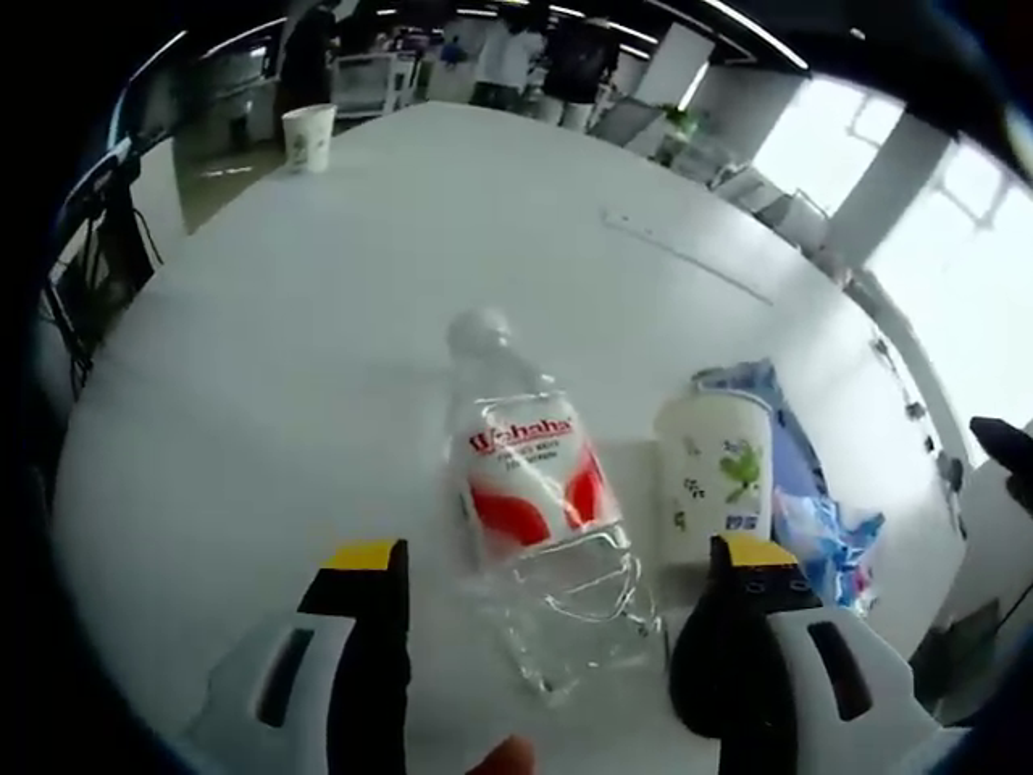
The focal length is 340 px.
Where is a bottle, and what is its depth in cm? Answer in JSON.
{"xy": [568, 596], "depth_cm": 13.9}
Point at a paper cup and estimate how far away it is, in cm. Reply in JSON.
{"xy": [715, 435], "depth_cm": 14.6}
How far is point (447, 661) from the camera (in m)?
0.107
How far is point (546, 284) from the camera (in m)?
0.260
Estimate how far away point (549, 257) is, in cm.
28.4
